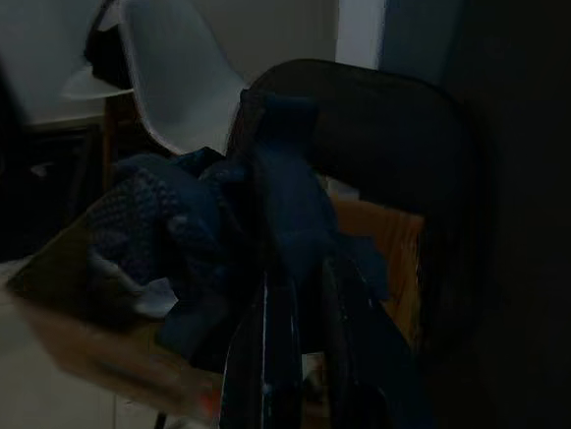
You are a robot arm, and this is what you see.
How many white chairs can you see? One
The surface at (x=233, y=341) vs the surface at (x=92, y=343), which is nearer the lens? surface at (x=233, y=341)
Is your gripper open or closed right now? Slightly open
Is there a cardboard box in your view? Yes, there is a cardboard box in view.
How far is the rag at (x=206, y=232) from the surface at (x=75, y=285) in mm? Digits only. 523
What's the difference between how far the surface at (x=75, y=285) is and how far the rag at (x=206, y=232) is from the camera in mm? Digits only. 439
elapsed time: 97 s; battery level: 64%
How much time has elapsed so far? 97 s
